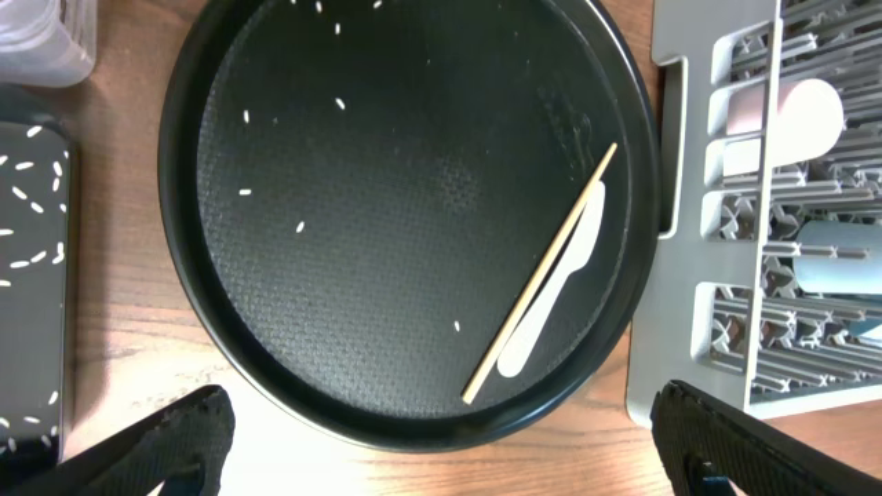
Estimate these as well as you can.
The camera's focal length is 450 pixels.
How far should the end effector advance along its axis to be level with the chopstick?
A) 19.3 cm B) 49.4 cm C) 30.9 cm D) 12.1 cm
A)
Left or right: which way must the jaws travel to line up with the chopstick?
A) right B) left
A)
